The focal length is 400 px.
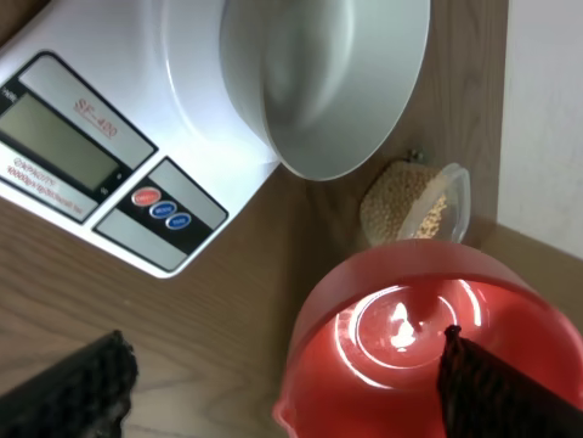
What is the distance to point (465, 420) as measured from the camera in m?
0.086

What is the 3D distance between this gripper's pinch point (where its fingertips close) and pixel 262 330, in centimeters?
32.0

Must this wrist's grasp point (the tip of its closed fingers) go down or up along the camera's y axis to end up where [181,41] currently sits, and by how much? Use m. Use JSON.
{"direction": "up", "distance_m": 0.111}

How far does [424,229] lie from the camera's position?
438 millimetres

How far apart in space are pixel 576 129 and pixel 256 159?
525 millimetres

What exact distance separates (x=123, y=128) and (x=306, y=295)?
0.295m

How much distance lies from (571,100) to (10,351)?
0.648m

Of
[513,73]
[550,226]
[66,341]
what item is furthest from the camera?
[550,226]

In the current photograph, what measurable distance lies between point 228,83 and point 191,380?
0.911 ft

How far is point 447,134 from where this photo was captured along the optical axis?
0.507 meters

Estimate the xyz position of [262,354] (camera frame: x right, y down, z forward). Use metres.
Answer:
(-0.031, 0.147, 0.426)

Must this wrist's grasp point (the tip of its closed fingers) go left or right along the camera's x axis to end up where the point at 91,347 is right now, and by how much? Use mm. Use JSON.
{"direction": "left", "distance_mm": 41}

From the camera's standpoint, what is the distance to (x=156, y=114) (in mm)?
193

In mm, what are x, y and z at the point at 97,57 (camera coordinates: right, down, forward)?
(-81, -67, 164)

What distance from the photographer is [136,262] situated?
9.30 inches

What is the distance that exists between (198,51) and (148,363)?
0.238 m

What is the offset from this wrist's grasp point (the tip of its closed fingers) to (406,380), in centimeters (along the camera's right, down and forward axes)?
(3.8, 1.7, 3.0)

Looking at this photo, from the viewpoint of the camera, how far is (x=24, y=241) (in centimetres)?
19.9

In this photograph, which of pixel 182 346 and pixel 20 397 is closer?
pixel 20 397

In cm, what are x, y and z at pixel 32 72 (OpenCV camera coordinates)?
(-10.1, -5.7, 15.2)

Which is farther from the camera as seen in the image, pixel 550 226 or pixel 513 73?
pixel 550 226

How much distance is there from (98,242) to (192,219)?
5.5cm

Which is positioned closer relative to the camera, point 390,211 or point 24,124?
point 24,124

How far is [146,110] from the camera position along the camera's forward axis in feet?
0.621

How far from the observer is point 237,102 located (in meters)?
0.187

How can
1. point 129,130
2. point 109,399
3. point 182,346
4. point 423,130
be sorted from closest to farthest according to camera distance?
1. point 109,399
2. point 129,130
3. point 182,346
4. point 423,130

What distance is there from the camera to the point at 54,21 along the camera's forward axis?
14.8 cm
